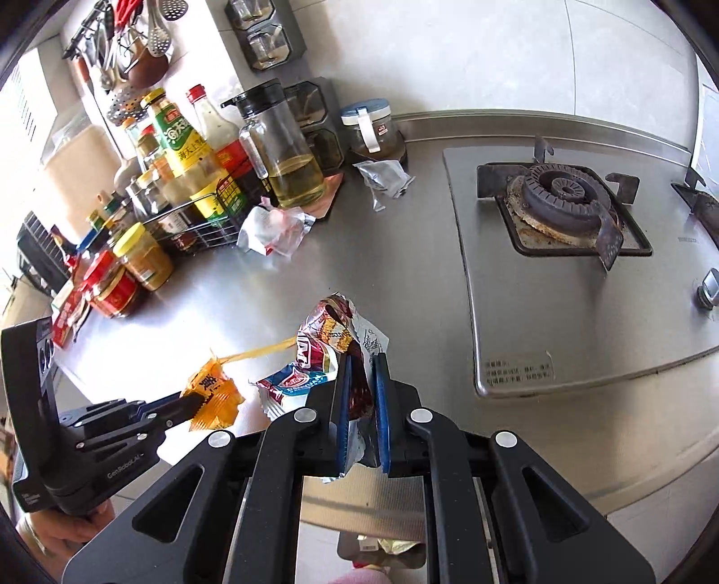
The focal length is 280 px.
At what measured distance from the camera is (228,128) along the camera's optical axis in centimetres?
33.9

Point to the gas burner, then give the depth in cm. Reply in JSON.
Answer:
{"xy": [562, 198], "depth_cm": 23.3}

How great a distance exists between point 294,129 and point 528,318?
35.1 cm

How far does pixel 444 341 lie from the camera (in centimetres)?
20.6

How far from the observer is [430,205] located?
1.055 feet

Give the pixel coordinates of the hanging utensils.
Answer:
(135, 50)

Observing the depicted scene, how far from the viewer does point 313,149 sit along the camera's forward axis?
0.414 metres

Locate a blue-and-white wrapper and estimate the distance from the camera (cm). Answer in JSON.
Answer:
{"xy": [292, 382], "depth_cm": 13.3}

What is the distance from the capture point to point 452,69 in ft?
1.162

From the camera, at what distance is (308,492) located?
15.6 cm

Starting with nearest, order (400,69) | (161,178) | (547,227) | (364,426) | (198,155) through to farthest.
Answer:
(364,426), (547,227), (198,155), (161,178), (400,69)

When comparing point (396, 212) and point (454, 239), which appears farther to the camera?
point (396, 212)

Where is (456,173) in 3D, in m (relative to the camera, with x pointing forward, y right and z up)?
(0.337, 0.134, 0.168)

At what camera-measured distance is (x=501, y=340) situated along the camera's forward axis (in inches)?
7.13

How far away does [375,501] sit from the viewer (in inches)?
5.65

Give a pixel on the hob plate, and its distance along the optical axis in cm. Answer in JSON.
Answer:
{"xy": [584, 315], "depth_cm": 16.8}

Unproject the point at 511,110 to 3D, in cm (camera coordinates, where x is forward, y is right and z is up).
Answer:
(38.3, 29.3, 35.6)

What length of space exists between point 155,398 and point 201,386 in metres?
0.150

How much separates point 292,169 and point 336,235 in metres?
0.121

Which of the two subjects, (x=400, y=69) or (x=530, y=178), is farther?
(x=400, y=69)

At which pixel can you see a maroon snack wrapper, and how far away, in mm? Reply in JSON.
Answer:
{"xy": [333, 333], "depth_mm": 121}

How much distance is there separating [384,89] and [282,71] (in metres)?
0.203
